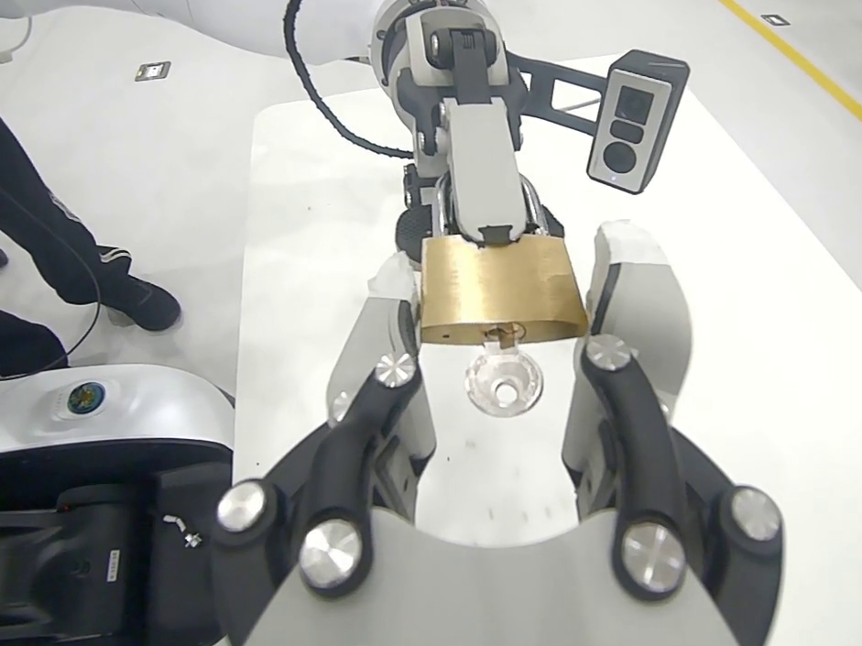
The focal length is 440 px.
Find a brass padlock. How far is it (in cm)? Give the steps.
Location: (497, 295)
Endpoints: (420, 290), (577, 288)
Span in the image = √((577 − 420)² + (290 − 288)²) = 157 px
True span ≈ 4.6 cm
Distance = focal length × true span ÷ span in the image = 440 × 4.6 ÷ 157 = 12.9 cm
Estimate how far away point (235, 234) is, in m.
1.427
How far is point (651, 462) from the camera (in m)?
0.073
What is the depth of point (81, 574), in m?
0.580
